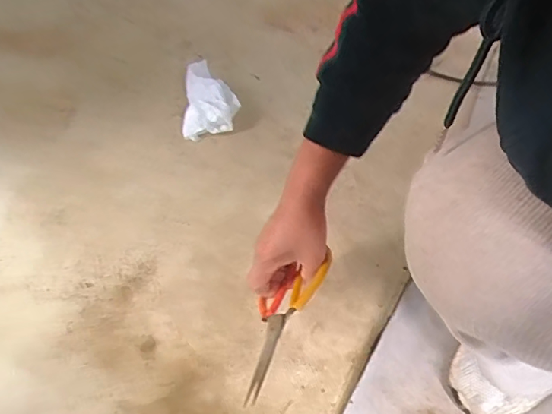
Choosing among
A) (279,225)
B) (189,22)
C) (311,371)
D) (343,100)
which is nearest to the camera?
(343,100)

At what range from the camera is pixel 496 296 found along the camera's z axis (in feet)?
0.81

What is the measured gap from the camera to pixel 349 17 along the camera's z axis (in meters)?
0.47

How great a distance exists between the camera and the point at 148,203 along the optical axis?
73.2cm

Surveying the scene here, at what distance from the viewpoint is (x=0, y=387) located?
56.9 centimetres

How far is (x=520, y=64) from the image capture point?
0.21 meters

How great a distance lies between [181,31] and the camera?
1.00 m

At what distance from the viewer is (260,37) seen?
0.96 metres

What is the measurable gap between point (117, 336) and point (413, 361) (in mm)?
377

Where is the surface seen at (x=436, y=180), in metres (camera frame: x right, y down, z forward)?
(0.096, -0.016, 0.286)

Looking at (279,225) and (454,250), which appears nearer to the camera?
(454,250)

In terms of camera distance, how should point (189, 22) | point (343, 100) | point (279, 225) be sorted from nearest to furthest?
point (343, 100) → point (279, 225) → point (189, 22)

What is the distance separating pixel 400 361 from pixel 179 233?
13.87 inches

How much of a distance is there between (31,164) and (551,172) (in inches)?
30.17

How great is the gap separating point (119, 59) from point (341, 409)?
0.70m

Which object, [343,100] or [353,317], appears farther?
[353,317]

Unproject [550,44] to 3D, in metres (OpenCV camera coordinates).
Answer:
(0.112, -0.066, 0.196)

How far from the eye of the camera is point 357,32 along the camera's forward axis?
1.501ft

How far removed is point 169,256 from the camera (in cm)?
67.6

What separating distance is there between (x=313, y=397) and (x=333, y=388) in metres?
0.03

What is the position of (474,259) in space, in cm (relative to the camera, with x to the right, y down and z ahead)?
(10.5, 2.8, 25.0)

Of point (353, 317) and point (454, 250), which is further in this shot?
point (353, 317)

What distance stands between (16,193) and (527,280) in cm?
74.4
